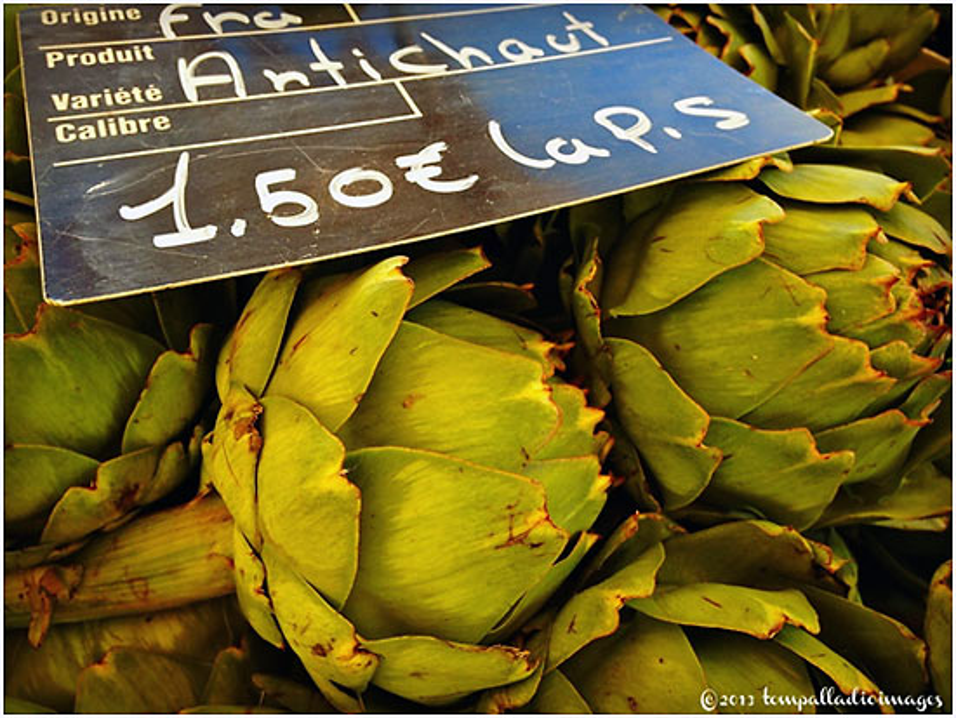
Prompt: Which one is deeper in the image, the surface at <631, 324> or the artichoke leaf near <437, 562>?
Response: the surface at <631, 324>

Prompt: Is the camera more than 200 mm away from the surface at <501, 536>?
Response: yes

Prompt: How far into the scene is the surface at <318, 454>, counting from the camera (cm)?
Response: 34.5 cm

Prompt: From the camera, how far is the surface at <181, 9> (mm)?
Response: 447 mm

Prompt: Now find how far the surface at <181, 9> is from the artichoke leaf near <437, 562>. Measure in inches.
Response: 8.0 in

